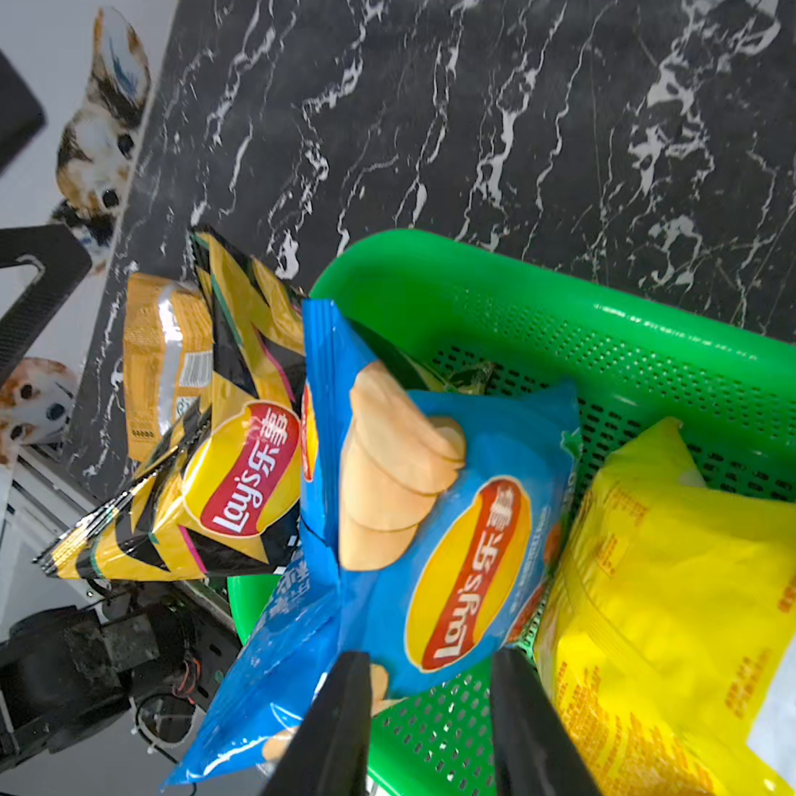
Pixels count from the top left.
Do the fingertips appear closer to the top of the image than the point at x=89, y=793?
yes
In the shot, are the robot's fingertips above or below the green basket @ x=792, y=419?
below
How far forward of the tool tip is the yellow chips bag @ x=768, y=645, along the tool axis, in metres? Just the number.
0.024
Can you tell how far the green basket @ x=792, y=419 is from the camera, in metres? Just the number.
0.225
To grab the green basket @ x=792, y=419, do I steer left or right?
right
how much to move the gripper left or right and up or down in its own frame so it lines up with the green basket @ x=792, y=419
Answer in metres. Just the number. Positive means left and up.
(-0.166, -0.021)
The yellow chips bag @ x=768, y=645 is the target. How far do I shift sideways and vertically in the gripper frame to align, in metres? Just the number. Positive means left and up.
(-0.086, -0.022)
